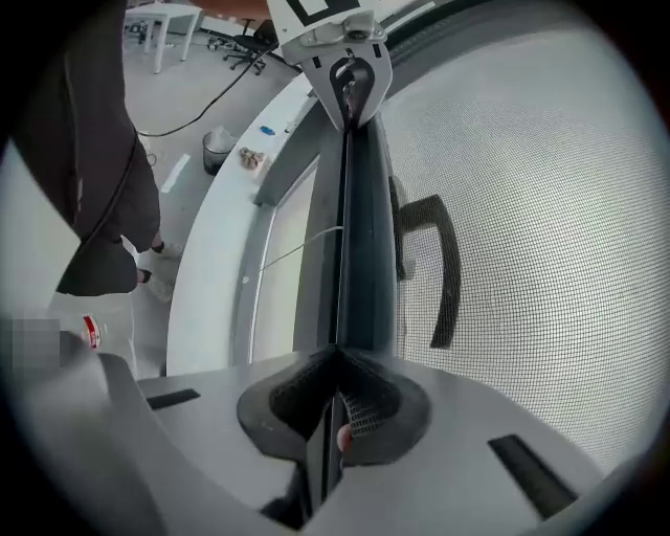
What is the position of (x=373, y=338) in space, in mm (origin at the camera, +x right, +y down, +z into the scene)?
(24, 50, 106)

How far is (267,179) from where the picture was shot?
60.0cm

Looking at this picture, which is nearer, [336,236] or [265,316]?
[336,236]

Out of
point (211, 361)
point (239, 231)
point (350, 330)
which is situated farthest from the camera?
point (239, 231)

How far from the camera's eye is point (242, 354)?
558 mm

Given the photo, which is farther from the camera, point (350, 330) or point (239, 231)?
point (239, 231)

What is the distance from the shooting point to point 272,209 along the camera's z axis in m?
0.715

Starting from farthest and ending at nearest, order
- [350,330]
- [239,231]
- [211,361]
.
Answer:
[239,231], [211,361], [350,330]

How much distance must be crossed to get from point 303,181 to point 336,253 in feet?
2.032

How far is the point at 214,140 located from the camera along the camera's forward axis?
64.4cm

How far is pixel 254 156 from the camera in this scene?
0.723 m

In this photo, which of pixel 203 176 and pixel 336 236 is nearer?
pixel 336 236

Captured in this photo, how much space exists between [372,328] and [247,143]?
1.148 meters

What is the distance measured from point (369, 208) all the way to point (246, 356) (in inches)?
28.13

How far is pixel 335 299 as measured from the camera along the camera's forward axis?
0.117m

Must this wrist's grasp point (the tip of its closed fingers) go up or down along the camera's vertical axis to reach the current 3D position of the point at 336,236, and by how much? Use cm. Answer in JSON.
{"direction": "up", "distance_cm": 7.9}

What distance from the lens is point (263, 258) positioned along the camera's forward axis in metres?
0.653

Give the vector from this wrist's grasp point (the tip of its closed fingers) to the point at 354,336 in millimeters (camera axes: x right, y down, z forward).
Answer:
(18, -3, 3)

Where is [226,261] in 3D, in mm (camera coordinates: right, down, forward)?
(-505, -33, 625)

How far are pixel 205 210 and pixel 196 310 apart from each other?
1.482 ft

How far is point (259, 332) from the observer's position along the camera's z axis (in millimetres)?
581

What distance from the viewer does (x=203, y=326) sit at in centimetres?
52.2

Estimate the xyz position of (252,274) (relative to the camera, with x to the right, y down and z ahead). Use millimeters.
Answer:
(-379, 28, 646)

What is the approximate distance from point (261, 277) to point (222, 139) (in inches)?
35.59

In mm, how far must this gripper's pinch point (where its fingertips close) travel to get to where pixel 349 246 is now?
74

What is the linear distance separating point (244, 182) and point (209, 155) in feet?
1.115
